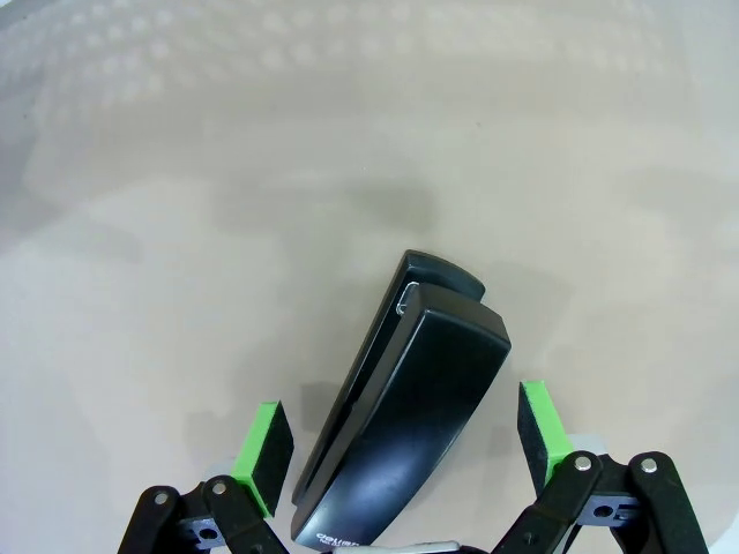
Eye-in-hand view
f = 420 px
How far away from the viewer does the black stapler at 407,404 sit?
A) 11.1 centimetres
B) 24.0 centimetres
A) 11.1 centimetres
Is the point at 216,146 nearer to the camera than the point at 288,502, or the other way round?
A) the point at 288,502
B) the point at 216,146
B) the point at 216,146
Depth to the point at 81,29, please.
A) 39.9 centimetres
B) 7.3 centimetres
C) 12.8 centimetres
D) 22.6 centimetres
C) 12.8 centimetres
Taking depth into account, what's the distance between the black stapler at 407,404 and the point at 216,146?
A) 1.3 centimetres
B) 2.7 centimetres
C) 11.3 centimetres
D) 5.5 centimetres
C) 11.3 centimetres
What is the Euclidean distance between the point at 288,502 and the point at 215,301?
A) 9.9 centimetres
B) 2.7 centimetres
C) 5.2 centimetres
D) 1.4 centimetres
A) 9.9 centimetres
